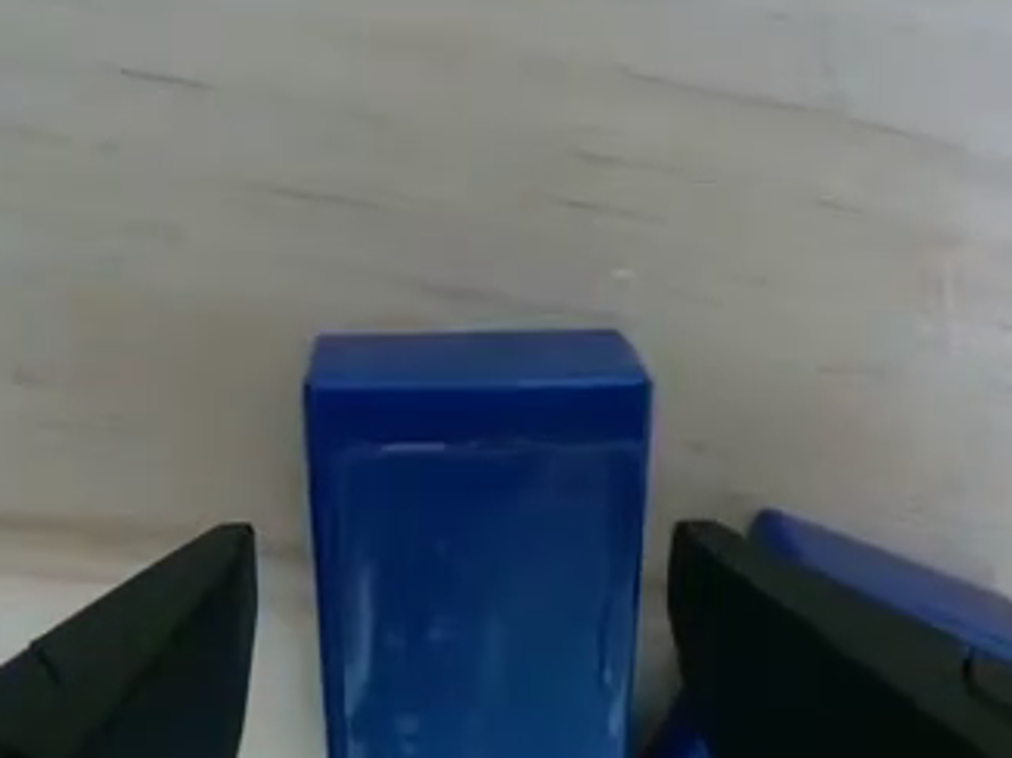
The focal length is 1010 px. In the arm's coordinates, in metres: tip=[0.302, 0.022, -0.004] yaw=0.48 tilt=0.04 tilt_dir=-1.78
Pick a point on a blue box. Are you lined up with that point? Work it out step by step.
Blue box: pixel (476, 430)
Where the gripper would land: (471, 556)
Gap right in the image ≈ -0.001 m
Gap up in the image ≈ 0.018 m
Image right, in the arm's axes = (cos(yaw), sin(yaw)) = (cos(0.48), sin(0.48)) = (0.887, 0.462)
Image up, in the arm's axes = (-sin(yaw), cos(yaw)) = (-0.462, 0.887)
Move = gap right · image right + gap up · image up = -0.001 · (0.887, 0.462) + 0.018 · (-0.462, 0.887) = (-0.009, 0.016) m
Target = tip + move = (0.302, 0.022) + (-0.009, 0.016) = (0.293, 0.038) m
Length of the move = √((-0.009)² + 0.016²) = 0.018 m
Lined up (within 0.02 m)? 0.018 < 0.02, so yes
